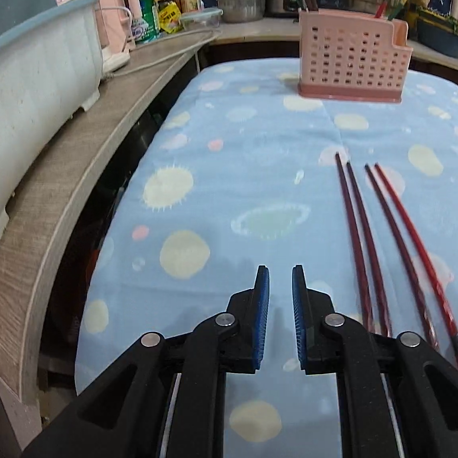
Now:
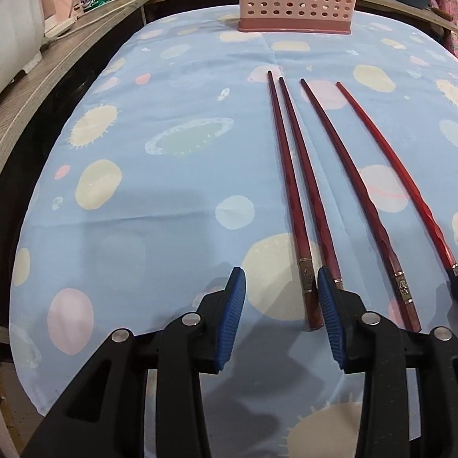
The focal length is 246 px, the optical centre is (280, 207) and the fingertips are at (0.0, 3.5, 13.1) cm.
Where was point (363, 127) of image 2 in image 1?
[416, 216]
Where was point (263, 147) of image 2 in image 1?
[338, 237]
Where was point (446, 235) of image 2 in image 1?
out of view
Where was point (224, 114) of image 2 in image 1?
[301, 200]
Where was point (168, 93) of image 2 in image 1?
[244, 166]
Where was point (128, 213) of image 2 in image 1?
[218, 288]
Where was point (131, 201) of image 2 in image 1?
[220, 276]
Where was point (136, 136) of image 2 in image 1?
[217, 209]
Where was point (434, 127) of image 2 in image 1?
out of view
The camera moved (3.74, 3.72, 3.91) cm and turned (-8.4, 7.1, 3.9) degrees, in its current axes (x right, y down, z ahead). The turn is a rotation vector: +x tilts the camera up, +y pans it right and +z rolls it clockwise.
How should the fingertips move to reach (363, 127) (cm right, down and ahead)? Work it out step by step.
In image 1: (416, 216)
Lens distortion: too large to triangulate
Estimated depth ≈ 19.7 cm
Right of the camera ≈ 7.2 cm
Down from the camera ≈ -6.9 cm
Offset = (right, down, depth) - fingertips = (7.2, -6.9, 19.7) - (0.0, 3.5, 13.1) = (7.2, -10.4, 6.6) cm
Is that point where the fingertips would close? no
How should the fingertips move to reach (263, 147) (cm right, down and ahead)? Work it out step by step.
In image 1: (338, 237)
Lens distortion: small
Corrected for the turn = (338, 237) rotated by (8.4, -7.1, -3.9) degrees = (307, 198)
Parallax in y = 198 - 147 = 51 px
Pixels from centre = 198 - 207 = -9 px
Depth = (focal length · move down - pixels from centre · move ahead) / parallax = (246 · 3.72 - (-9) · 3.91) / 51 = (915.12 - (-35.19)) / 51 = 950.31 / 51 = 18.6 cm
Right of the camera ≈ -1.3 cm
Down from the camera ≈ -4.7 cm
Offset = (right, down, depth) - fingertips = (-1.3, -4.7, 18.6) - (0.0, 3.5, 13.1) = (-1.3, -8.2, 5.5) cm
Is that point where the fingertips would close? no
